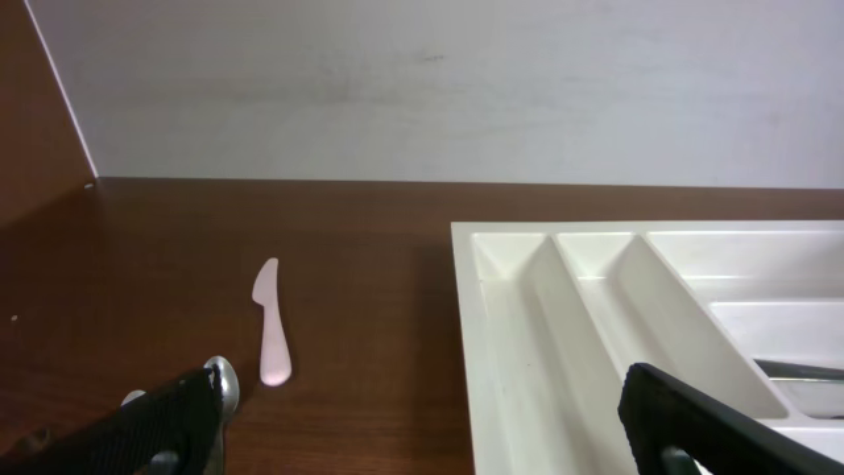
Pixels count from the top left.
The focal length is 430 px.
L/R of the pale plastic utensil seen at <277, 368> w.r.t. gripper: Left.
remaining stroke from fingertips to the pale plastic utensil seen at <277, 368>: 16.4 centimetres.
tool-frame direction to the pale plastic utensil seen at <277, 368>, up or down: Down.
